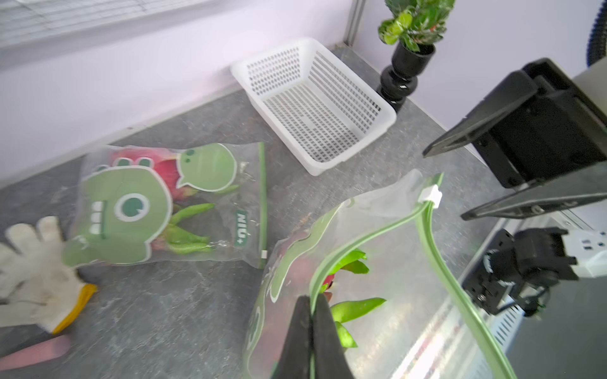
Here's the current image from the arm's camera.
From where the camera stands, is the spot at pixel column 303, row 128 or the spot at pixel column 251, row 292 closer?
Answer: spot at pixel column 251, row 292
In this image, which is closer: the spot at pixel column 201, row 152 or the spot at pixel column 504, row 170?
Answer: spot at pixel column 504, row 170
From the camera's viewpoint, is the spot at pixel column 454, row 36 closer in than the spot at pixel column 505, row 176?
Answer: No
Judging from the image, how far is the spot at pixel column 505, row 176 from the spot at pixel column 515, row 259 in cm? Round it.
Answer: 34
Is the spot at pixel column 515, row 259 less than 70 cm away from where the picture was taken?
Answer: Yes
